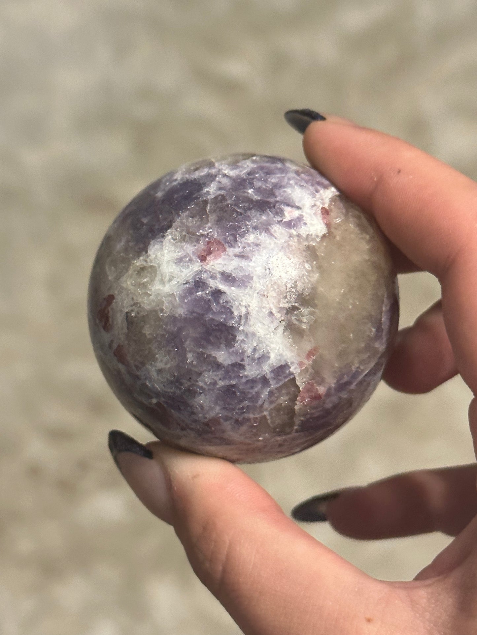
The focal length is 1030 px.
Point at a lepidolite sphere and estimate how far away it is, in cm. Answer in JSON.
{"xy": [243, 307], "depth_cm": 19.2}
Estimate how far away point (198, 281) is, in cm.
19.3
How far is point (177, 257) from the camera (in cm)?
19.5
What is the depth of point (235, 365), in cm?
19.3
